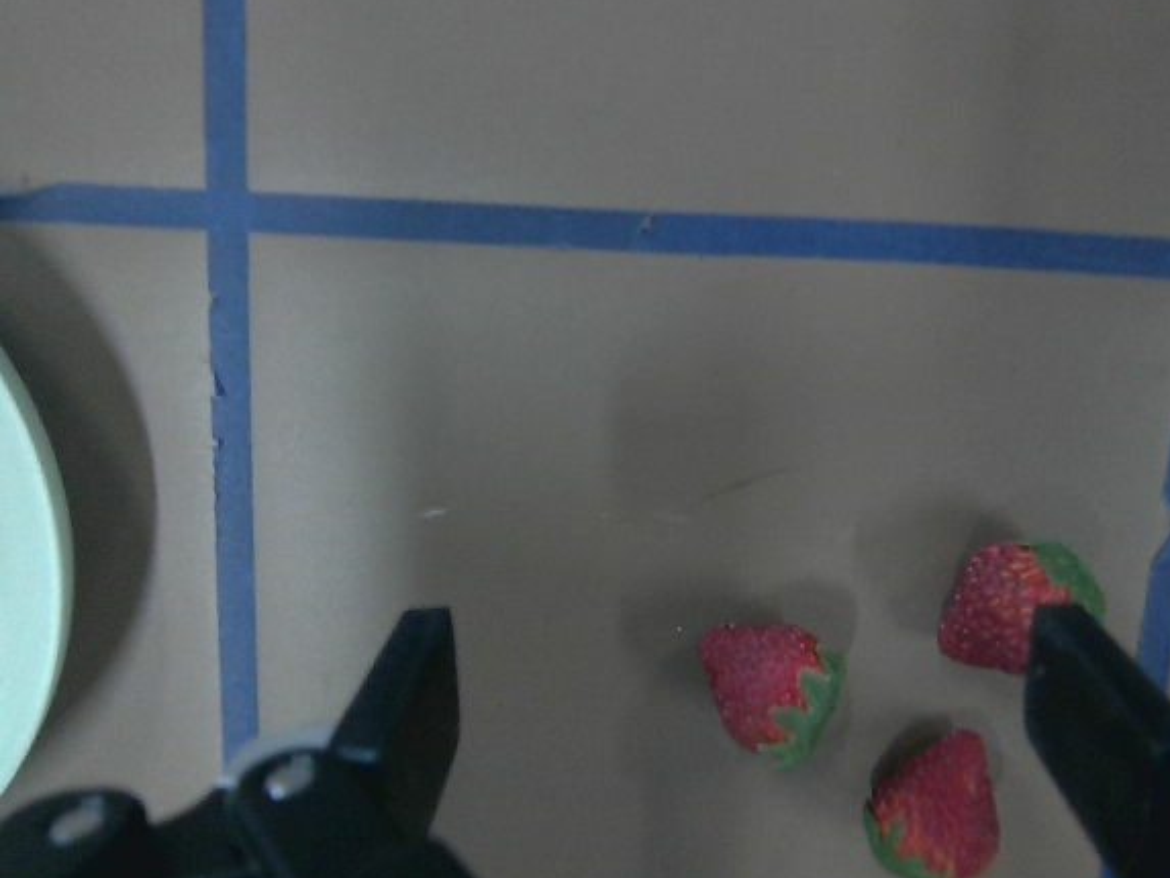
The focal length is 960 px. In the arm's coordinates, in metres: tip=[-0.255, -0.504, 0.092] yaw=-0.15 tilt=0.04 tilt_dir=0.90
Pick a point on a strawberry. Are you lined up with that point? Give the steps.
Strawberry: pixel (1009, 576)
Spot straight below the gripper: (716, 507)
Error right in the image ≈ 0.067 m
Error up in the image ≈ -0.012 m
Image right, in the arm's axes = (cos(yaw), sin(yaw)) = (cos(-0.15), sin(-0.15)) = (0.989, -0.149)
Image up, in the arm's axes = (-sin(yaw), cos(yaw)) = (0.149, 0.989)
Move = error right × image right + error up × image up = 0.067 × (0.989, -0.149) + (-0.012) × (0.149, 0.989) = (0.064, -0.022) m
Target = tip + move = (-0.255, -0.504) + (0.064, -0.022) = (-0.191, -0.526) m
Distance to move = √(0.064² + (-0.022)²) = 0.068 m
Lined up (within 0.02 m)? 0.068 ≥ 0.02, so no
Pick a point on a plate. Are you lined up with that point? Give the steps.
Plate: pixel (33, 509)
Spot straight below the gripper: (716, 507)
Error right in the image ≈ -0.161 m
Error up in the image ≈ 0.007 m
Image right, in the arm's axes = (cos(yaw), sin(yaw)) = (cos(-0.15), sin(-0.15)) = (0.989, -0.149)
Image up, in the arm's axes = (-sin(yaw), cos(yaw)) = (0.149, 0.989)
Move = error right × image right + error up × image up = -0.161 × (0.989, -0.149) + 0.007 × (0.149, 0.989) = (-0.158, 0.031) m
Target = tip + move = (-0.255, -0.504) + (-0.158, 0.031) = (-0.413, -0.473) m
Distance to move = √((-0.158)² + 0.031²) = 0.161 m
Lined up (within 0.02 m)? 0.161 ≥ 0.02, so no
